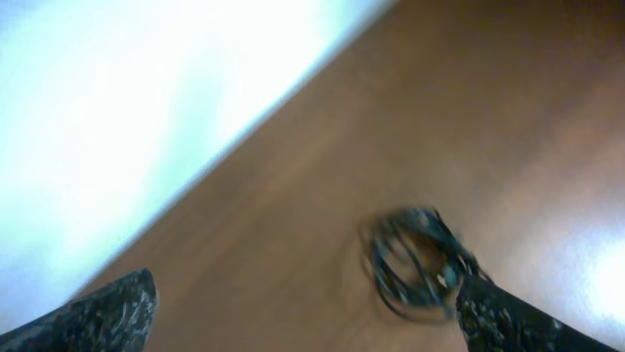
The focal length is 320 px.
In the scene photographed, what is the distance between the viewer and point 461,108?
550 millimetres

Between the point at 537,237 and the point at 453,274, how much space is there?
132mm

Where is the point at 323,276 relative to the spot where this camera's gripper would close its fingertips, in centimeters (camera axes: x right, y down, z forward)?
(1.7, 11.9, 39.1)

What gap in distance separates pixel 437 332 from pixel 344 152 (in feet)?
1.015

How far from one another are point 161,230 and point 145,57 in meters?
0.306

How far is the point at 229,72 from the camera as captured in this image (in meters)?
0.513

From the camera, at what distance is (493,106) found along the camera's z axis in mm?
540

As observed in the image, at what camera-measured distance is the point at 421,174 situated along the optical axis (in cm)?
51.8

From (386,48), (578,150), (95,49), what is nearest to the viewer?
(95,49)

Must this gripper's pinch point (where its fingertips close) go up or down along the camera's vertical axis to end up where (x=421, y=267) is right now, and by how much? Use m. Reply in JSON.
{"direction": "down", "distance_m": 0.100}

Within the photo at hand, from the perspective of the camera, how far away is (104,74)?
0.375 meters

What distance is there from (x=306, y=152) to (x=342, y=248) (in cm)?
18.4

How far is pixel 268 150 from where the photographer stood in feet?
1.937

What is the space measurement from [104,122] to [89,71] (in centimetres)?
7.2

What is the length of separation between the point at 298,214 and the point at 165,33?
0.322 m

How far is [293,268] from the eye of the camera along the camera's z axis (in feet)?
1.638

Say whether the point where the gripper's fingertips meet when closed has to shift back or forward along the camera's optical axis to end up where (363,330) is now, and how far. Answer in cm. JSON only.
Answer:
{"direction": "forward", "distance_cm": 35.3}

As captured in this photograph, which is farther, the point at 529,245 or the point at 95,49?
the point at 529,245

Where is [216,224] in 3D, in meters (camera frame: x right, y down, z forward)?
(-0.169, 0.083, 0.552)

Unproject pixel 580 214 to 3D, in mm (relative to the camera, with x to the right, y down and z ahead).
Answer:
(386, 55, 452)

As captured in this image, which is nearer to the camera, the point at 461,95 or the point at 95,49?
the point at 95,49

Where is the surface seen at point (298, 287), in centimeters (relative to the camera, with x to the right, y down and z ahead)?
(-2.3, 17.1, 48.7)

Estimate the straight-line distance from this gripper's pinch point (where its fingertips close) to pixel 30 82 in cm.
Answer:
39.6

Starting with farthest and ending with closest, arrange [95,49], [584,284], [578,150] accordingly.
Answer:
1. [578,150]
2. [584,284]
3. [95,49]

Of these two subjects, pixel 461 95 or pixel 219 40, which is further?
pixel 461 95

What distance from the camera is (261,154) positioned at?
1.930 ft

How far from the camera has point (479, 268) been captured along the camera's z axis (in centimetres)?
45.1
